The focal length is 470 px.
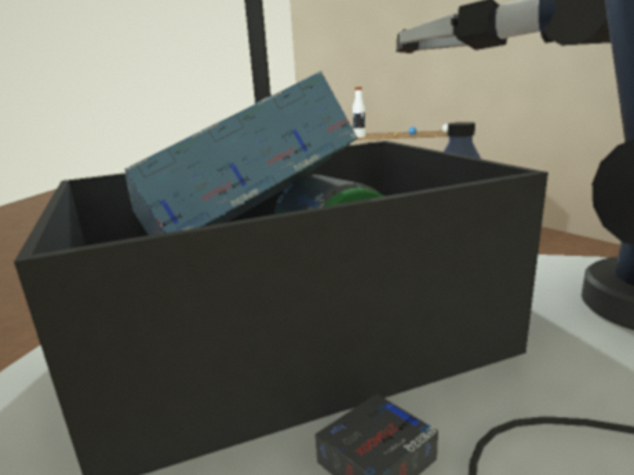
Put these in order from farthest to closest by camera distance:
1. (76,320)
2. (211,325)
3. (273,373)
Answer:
(273,373), (211,325), (76,320)

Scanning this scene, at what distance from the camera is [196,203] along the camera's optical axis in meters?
0.34

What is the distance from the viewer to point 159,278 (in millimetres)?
288

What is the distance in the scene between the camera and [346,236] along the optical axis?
1.083 ft

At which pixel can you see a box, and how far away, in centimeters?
(376,449), 29.8 centimeters

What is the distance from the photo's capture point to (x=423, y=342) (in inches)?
15.20

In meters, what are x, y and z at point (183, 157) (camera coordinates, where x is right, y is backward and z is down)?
(-0.094, -0.335, -0.056)

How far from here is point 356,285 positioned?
345mm

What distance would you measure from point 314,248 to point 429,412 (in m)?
0.17

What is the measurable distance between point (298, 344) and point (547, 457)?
7.42 inches

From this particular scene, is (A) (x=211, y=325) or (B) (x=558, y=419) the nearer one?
(A) (x=211, y=325)

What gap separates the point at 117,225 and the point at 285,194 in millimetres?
193

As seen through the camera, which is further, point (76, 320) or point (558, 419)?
point (558, 419)

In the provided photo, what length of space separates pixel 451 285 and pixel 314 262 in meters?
0.12

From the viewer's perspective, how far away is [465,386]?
1.303 feet

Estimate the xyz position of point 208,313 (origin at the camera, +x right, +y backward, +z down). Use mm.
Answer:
(-71, -307, 50)

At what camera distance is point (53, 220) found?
35.2cm

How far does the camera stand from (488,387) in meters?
0.39
